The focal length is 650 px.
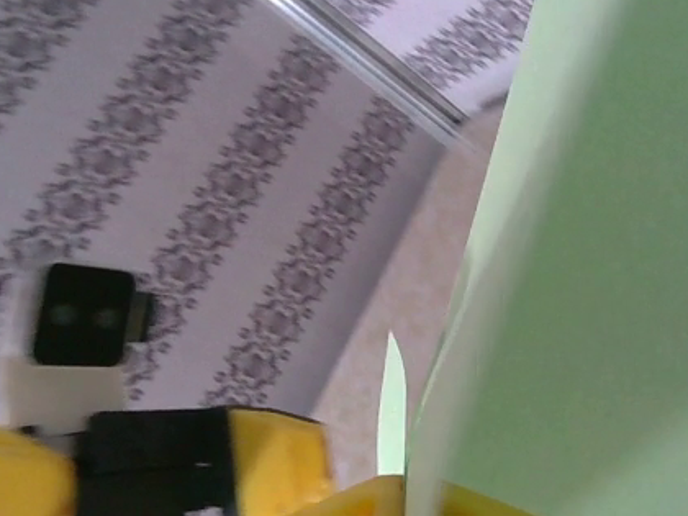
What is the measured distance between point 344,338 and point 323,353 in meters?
0.039

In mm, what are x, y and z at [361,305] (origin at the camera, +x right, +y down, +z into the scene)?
(23, 61, 831)

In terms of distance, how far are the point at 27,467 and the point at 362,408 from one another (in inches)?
19.72

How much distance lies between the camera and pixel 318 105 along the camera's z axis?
0.857m

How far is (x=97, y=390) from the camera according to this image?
0.888ft

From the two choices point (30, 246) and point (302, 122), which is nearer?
point (30, 246)

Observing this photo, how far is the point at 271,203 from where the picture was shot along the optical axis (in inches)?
32.48

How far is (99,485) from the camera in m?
0.252

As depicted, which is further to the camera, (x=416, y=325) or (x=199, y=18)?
(x=199, y=18)

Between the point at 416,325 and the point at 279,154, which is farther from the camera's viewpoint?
the point at 279,154

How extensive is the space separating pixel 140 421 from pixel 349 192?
2.046 feet

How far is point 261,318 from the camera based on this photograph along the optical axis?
0.810 metres

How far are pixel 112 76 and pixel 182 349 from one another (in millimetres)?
326

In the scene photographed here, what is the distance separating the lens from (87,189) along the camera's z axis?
74.6 centimetres

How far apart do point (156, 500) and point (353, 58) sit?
705 millimetres

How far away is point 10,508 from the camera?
169 millimetres

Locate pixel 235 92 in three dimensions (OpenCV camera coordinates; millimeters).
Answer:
(-134, -205, 817)

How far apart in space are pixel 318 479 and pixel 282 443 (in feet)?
0.083

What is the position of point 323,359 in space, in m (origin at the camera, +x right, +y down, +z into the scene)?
(-0.025, 0.130, 0.830)

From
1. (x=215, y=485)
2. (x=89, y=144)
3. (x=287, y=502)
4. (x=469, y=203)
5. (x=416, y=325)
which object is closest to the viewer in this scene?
(x=287, y=502)

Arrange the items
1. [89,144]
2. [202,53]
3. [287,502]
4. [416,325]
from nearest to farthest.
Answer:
[287,502] < [416,325] < [89,144] < [202,53]

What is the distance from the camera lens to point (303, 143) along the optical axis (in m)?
0.847

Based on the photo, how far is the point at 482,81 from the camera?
811 millimetres
